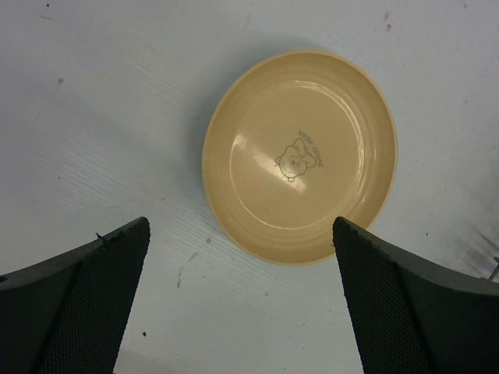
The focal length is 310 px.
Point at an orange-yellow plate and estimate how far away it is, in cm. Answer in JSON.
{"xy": [300, 149], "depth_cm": 29.9}
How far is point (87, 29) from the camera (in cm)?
24.7
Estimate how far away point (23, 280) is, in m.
0.073
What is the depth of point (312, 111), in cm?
29.3
